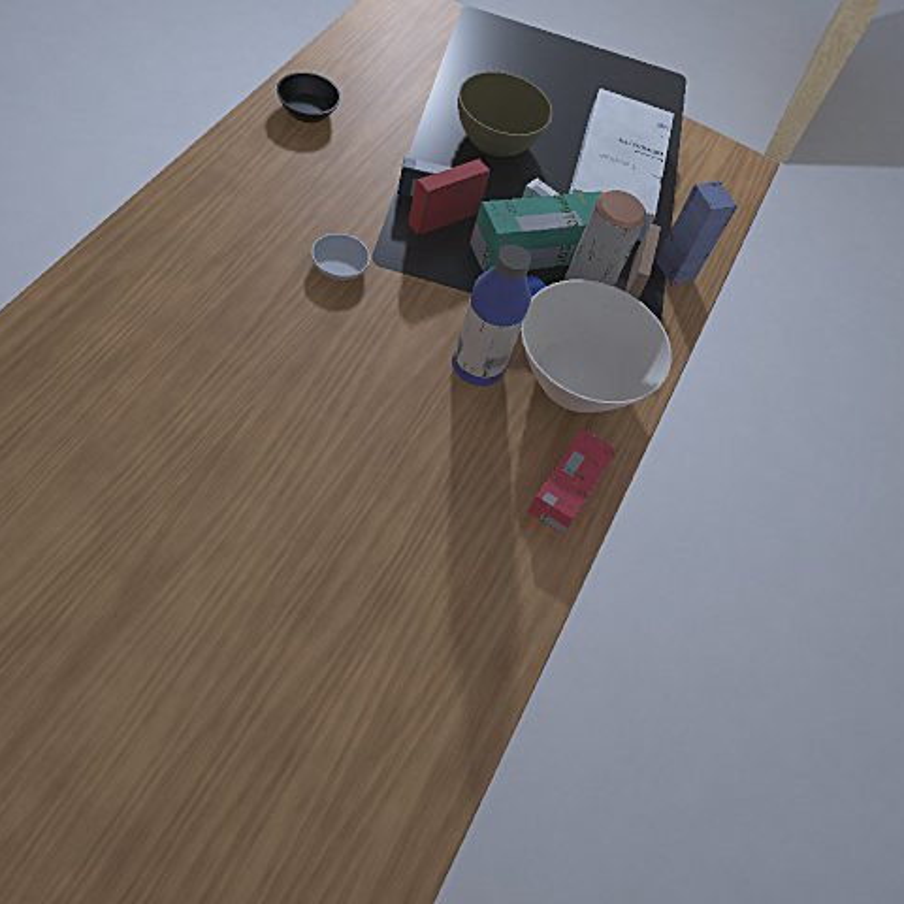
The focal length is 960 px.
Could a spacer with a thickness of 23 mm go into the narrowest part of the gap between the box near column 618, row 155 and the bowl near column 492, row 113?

Yep.

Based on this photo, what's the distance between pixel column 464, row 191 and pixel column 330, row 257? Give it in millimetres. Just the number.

165

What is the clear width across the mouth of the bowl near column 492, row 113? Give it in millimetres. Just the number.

110

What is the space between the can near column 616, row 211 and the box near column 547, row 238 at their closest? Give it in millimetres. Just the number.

18

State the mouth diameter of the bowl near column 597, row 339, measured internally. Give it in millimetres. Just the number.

151

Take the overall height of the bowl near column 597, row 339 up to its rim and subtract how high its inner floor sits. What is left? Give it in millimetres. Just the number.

58

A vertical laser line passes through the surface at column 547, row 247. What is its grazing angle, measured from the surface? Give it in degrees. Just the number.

0

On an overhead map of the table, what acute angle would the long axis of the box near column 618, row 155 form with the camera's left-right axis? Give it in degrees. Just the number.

76

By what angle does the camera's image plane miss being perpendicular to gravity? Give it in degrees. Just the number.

34

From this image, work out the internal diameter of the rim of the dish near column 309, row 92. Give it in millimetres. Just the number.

69

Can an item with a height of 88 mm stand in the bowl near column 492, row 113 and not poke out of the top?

Nope.

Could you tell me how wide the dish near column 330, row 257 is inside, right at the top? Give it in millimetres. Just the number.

57

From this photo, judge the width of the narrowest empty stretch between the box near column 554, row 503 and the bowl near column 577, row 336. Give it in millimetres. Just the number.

20

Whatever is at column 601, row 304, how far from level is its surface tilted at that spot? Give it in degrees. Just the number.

64

